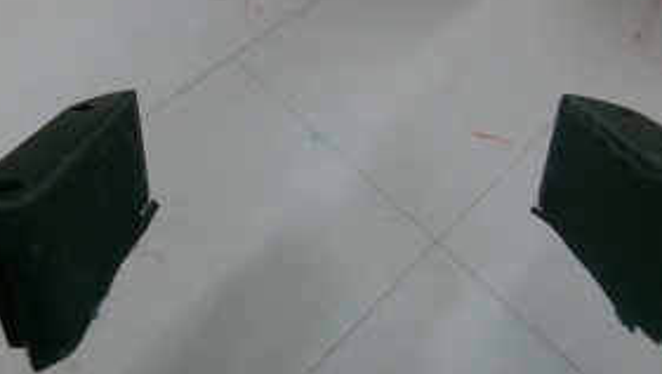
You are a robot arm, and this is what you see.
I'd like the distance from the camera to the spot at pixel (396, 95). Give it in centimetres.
17 centimetres
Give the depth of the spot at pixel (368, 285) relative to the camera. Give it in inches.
6 inches
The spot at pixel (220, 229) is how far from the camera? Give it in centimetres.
15 centimetres
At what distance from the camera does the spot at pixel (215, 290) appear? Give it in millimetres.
140 millimetres
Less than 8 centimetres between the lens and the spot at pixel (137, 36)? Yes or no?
no
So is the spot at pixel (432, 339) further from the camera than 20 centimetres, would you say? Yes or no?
no
